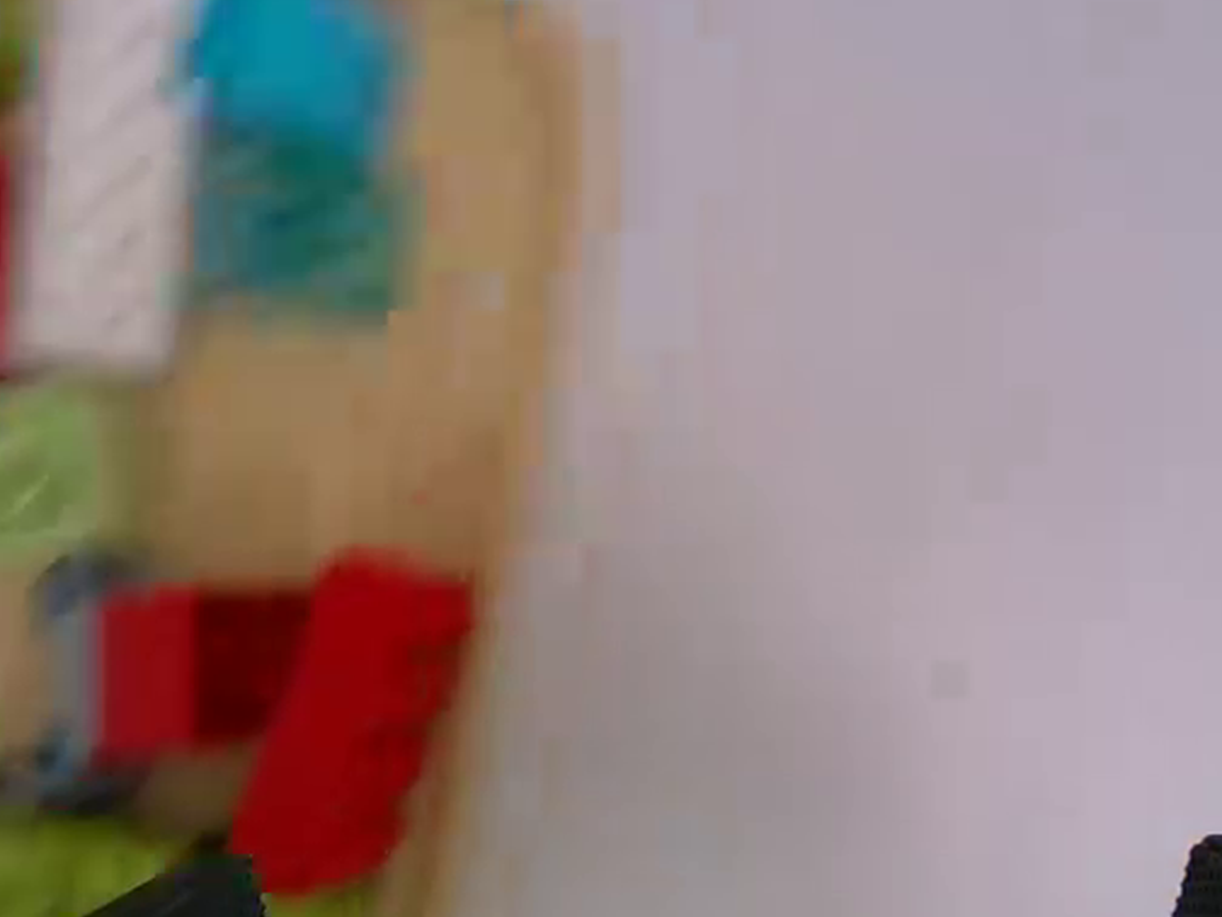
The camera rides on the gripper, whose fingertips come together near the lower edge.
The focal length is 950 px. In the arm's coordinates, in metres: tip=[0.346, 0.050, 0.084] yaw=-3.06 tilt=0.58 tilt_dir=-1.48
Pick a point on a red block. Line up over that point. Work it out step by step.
Red block: pixel (352, 726)
Where the gripper would land: (727, 771)
Error right in the image ≈ -0.070 m
Error up in the image ≈ 0.012 m
Image right, in the arm's axes = (cos(yaw), sin(yaw)) = (cos(-3.06), sin(-3.06)) = (-0.997, -0.082)
Image up, in the arm's axes = (-sin(yaw), cos(yaw)) = (0.082, -0.997)
Move = error right × image right + error up × image up = -0.070 × (-0.997, -0.082) + 0.012 × (0.082, -0.997) = (0.071, -0.006) m
Target = tip + move = (0.346, 0.050) + (0.071, -0.006) = (0.417, 0.044) m
Length of the move = √(0.071² + (-0.006)²) = 0.071 m
Lined up to begin with (within 0.02 m)? 0.071 ≥ 0.02, so no
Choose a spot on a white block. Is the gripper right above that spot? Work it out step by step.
White block: pixel (105, 166)
Where the gripper would land: (727, 771)
Error right in the image ≈ -0.132 m
Error up in the image ≈ 0.130 m
Image right, in the arm's axes = (cos(yaw), sin(yaw)) = (cos(-3.06), sin(-3.06)) = (-0.997, -0.082)
Image up, in the arm's axes = (-sin(yaw), cos(yaw)) = (0.082, -0.997)
Move = error right × image right + error up × image up = -0.132 × (-0.997, -0.082) + 0.130 × (0.082, -0.997) = (0.142, -0.119) m
Target = tip + move = (0.346, 0.050) + (0.142, -0.119) = (0.488, -0.069) m
Length of the move = √(0.142² + (-0.119)²) = 0.185 m
Lined up (within 0.02 m)? 0.185 ≥ 0.02, so no
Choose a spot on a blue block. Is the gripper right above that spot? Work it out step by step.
Blue block: pixel (294, 61)
Where the gripper would land: (727, 771)
Error right in the image ≈ -0.090 m
Error up in the image ≈ 0.150 m
Image right, in the arm's axes = (cos(yaw), sin(yaw)) = (cos(-3.06), sin(-3.06)) = (-0.997, -0.082)
Image up, in the arm's axes = (-sin(yaw), cos(yaw)) = (0.082, -0.997)
Move = error right × image right + error up × image up = -0.090 × (-0.997, -0.082) + 0.150 × (0.082, -0.997) = (0.102, -0.142) m
Target = tip + move = (0.346, 0.050) + (0.102, -0.142) = (0.448, -0.092) m
Length of the move = √(0.102² + (-0.142)²) = 0.175 m
Lined up (within 0.02 m)? 0.175 ≥ 0.02, so no
